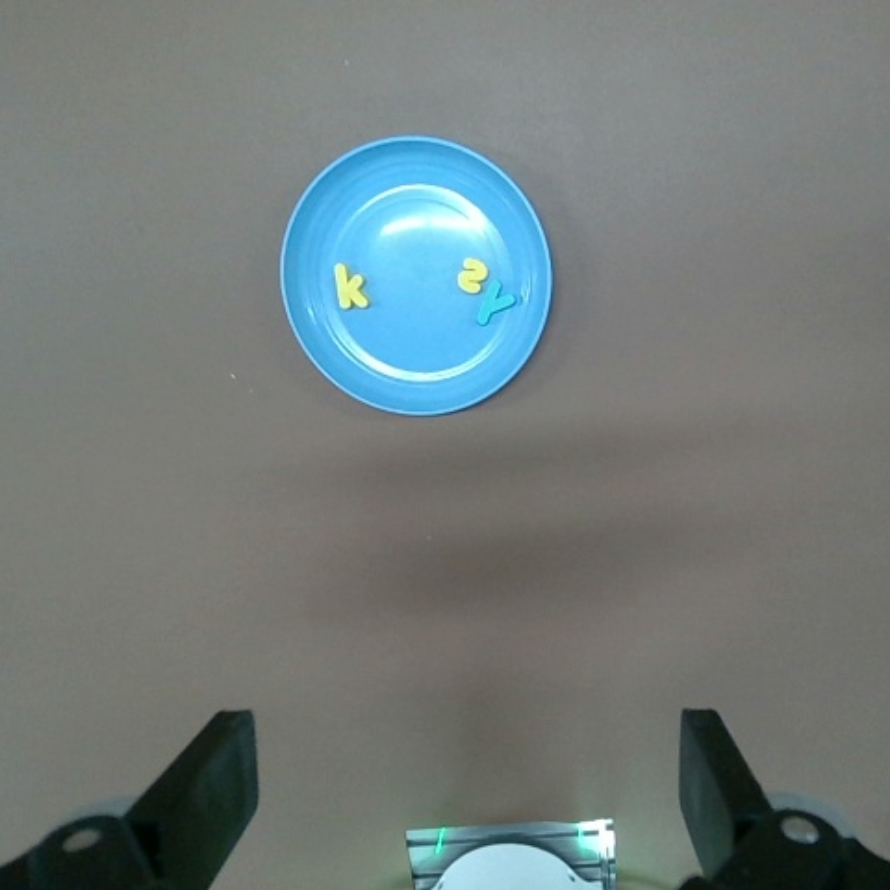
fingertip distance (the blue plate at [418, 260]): 43 cm.
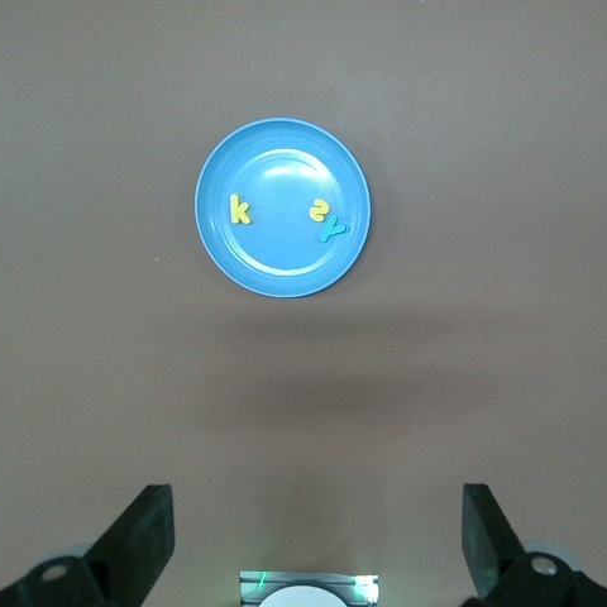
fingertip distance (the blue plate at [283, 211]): 44 cm.
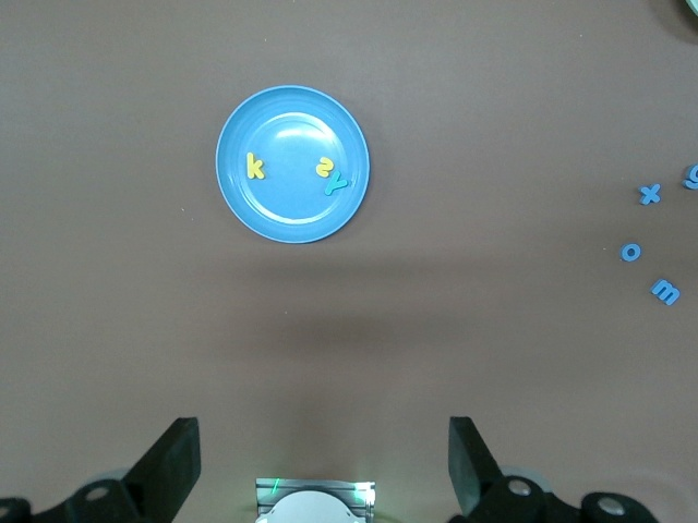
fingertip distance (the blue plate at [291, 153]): 45 cm.
